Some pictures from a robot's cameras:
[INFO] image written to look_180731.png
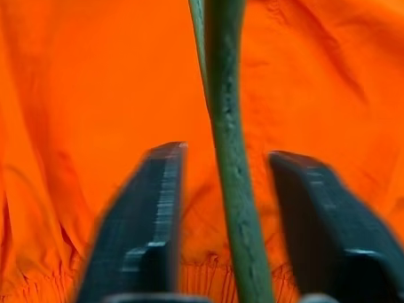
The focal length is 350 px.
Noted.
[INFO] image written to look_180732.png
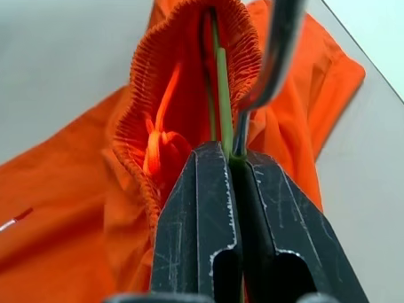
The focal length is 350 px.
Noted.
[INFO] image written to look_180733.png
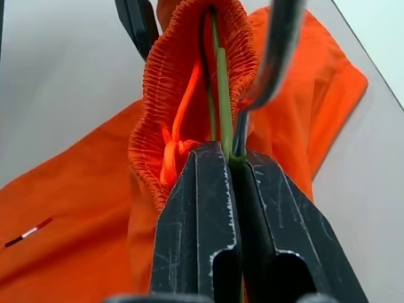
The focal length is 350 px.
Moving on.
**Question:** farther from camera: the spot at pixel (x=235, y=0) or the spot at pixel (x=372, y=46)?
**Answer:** the spot at pixel (x=372, y=46)

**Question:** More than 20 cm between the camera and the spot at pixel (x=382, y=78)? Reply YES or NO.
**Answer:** YES

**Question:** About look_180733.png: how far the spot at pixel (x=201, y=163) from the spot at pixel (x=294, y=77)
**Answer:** 27.0 cm

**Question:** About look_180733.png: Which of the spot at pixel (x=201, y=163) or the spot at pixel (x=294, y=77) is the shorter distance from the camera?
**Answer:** the spot at pixel (x=201, y=163)

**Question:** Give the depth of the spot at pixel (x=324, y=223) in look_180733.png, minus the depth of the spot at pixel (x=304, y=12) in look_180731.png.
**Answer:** -11.6 cm

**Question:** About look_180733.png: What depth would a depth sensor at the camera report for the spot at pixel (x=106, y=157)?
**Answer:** 29.6 cm

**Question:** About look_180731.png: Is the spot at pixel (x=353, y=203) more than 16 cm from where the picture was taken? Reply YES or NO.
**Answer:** NO

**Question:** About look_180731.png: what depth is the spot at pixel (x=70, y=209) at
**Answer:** 17.6 cm

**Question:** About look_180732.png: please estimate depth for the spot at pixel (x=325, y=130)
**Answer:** 29.9 cm

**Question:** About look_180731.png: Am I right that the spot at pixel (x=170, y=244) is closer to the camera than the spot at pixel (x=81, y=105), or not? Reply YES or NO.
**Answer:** YES

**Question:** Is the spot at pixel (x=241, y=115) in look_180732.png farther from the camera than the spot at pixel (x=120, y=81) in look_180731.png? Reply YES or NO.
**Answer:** NO

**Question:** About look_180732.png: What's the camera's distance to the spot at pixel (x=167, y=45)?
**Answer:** 12.7 cm

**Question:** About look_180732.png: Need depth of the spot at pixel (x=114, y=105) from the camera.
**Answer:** 29.0 cm

